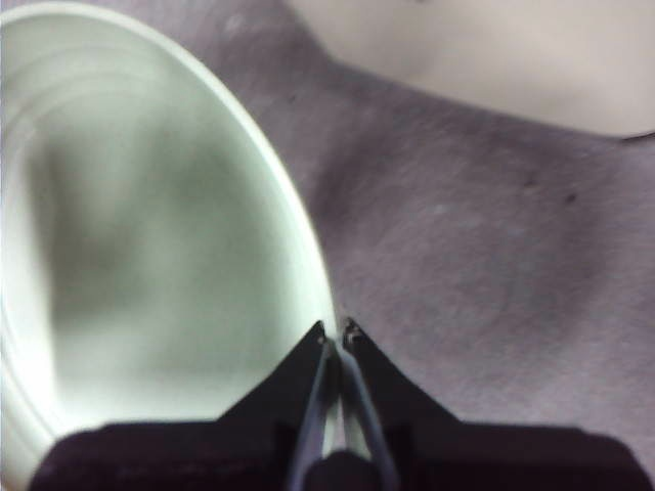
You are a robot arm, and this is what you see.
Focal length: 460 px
What's the camera-distance offset of the spot at [413, 250] beyond the spot at [182, 268]? Tell me briefly.
Just about 12.3 centimetres.
need distance the spot at [413, 250] to the spot at [182, 268]
Tell me briefly.
Best guess: 16.3 centimetres.
Report the depth value at the spot at [28, 185]. Tell me briefly.
Close to 17.8 centimetres.
Find the distance between the spot at [185, 125] and the camera. Tell me briefly.
Around 16.2 centimetres.
hey which is further back, the spot at [360, 23] or the spot at [354, 215]
Answer in a sentence.
The spot at [354, 215] is more distant.
For this image, determine the depth of the spot at [17, 327]. Tell me briefly.
Close to 18.4 centimetres.
I'm wondering how far the spot at [185, 125] is from the spot at [28, 185]. Tell me briefly.
About 7.0 centimetres.
